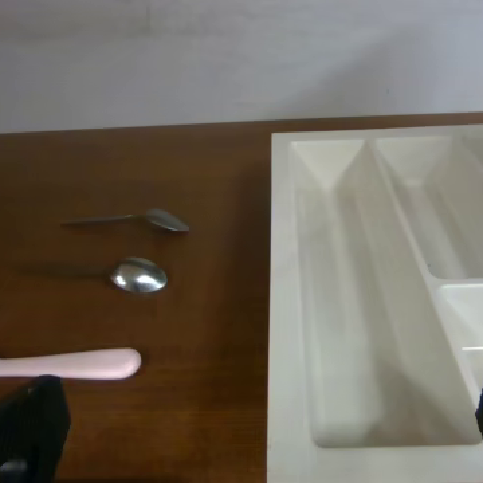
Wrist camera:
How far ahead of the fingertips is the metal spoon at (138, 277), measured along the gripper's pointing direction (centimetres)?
21.1
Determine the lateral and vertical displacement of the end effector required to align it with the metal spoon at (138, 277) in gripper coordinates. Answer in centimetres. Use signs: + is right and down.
[-10.3, 9.5]
